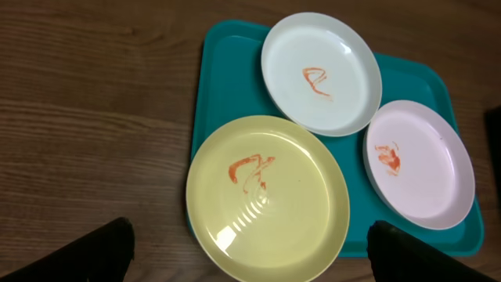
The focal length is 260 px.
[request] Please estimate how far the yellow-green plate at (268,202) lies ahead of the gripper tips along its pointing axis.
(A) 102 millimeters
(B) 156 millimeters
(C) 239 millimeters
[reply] B
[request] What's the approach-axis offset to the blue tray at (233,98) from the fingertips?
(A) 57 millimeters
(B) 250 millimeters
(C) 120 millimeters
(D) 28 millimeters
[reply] B
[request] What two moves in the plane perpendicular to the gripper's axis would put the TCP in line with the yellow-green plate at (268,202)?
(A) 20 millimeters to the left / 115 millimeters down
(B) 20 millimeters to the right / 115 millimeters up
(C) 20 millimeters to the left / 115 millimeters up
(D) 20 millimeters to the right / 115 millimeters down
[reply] D
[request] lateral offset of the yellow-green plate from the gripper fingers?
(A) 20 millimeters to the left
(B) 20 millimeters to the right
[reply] B
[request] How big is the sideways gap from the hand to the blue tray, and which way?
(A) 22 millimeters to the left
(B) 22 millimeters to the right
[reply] A
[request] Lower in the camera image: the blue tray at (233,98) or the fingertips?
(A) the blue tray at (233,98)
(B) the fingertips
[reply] B
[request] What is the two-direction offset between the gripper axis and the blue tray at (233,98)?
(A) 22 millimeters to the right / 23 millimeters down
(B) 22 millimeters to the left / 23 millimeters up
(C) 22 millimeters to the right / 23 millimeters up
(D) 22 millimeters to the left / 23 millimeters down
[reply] D
